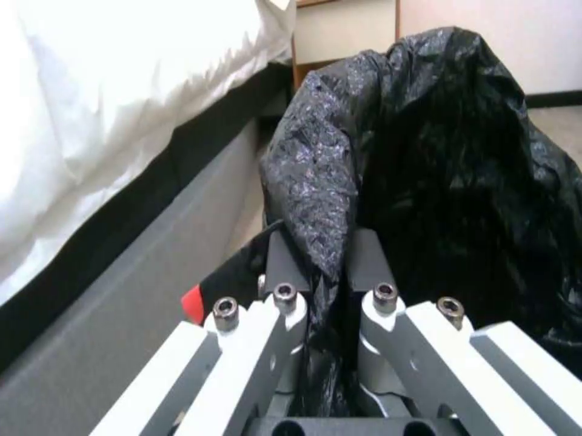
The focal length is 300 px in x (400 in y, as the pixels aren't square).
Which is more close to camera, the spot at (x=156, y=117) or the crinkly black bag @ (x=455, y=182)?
Looks like the crinkly black bag @ (x=455, y=182).

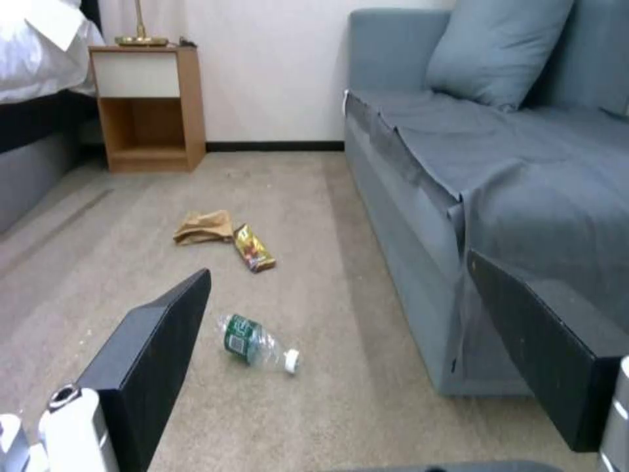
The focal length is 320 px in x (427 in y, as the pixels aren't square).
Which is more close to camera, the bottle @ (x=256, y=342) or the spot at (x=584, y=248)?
Looks like the spot at (x=584, y=248).

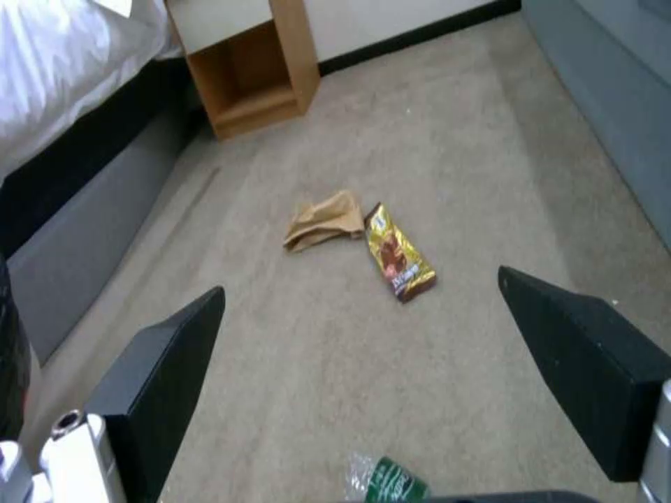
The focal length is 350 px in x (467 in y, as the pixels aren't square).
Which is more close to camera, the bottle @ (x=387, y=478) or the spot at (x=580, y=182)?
Looks like the bottle @ (x=387, y=478).

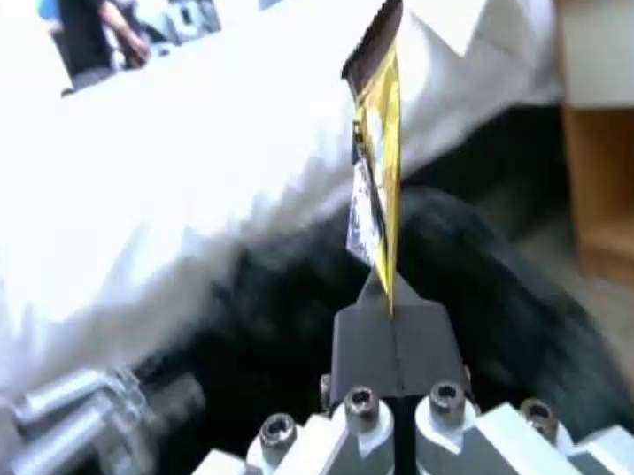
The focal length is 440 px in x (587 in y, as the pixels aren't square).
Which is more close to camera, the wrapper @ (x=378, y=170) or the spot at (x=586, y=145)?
Looks like the wrapper @ (x=378, y=170).

